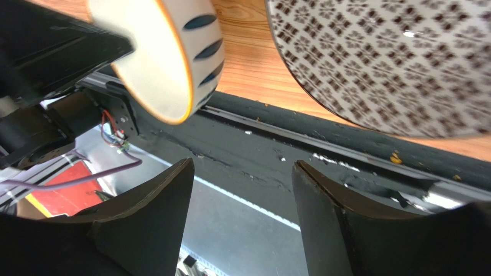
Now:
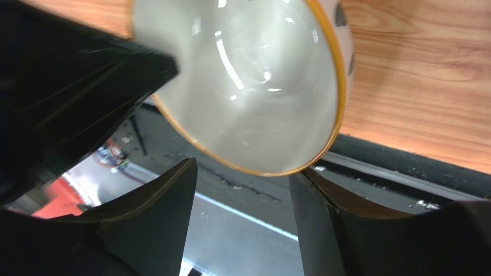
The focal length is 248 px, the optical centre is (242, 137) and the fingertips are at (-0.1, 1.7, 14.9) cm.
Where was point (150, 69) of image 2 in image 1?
[107, 44]
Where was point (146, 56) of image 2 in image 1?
[102, 35]
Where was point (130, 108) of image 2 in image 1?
[88, 70]
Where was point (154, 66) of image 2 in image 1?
[110, 43]
